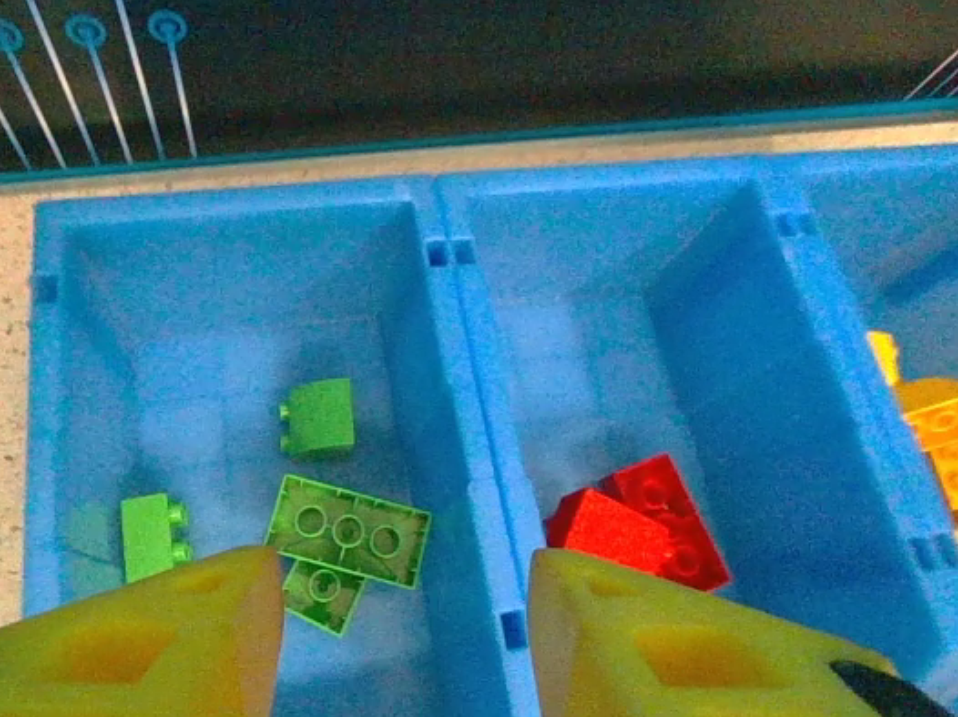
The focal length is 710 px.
(1) In a NumPy image array indexed as img[row, col] with row 0 at the top, is the row index of the green brick at (330, 526) larger than that of the green lego at (317, 408)?
Solution: yes
(2) If this photo were flipped left to right, which half would the green brick at (330, 526) appear in, left or right?
Solution: right
(3) For a narrow frame that holds only half the photo, right or left, which half should go in so the green lego at (317, 408) is excluded?
Solution: right
